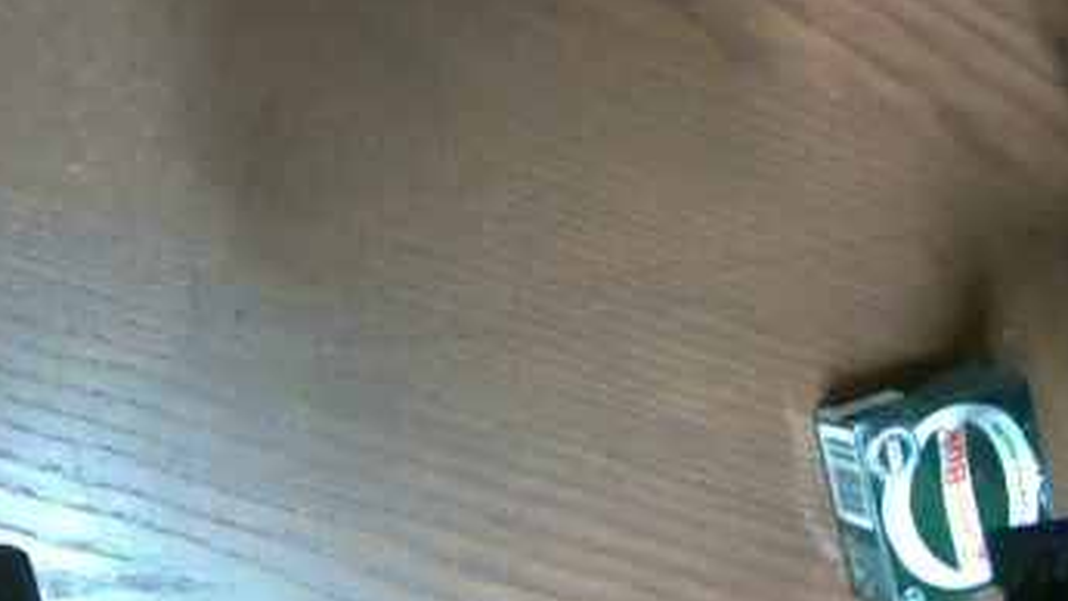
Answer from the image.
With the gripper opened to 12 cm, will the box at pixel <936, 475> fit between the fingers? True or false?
true
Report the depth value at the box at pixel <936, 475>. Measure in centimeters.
Estimated at 29.7 cm.
